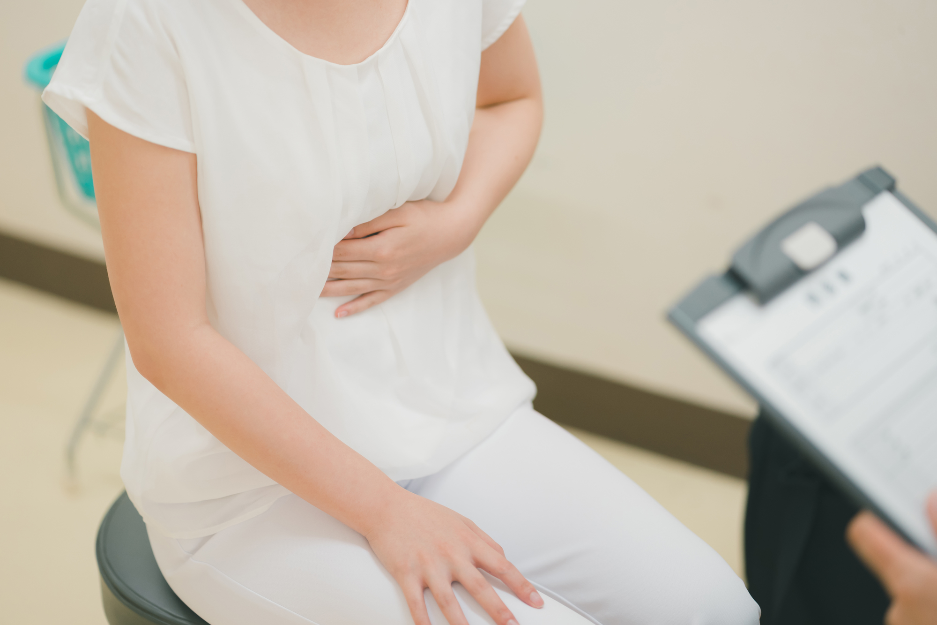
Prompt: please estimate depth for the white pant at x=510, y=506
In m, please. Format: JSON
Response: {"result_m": 0.999}

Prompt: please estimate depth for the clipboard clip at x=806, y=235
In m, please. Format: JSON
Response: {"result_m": 0.745}

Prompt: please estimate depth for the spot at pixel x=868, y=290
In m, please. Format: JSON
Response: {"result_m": 0.744}

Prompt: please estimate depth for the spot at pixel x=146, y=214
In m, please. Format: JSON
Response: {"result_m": 0.836}

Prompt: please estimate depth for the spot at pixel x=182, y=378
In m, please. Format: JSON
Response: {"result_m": 0.882}

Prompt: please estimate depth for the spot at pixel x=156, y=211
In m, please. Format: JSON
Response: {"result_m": 0.839}

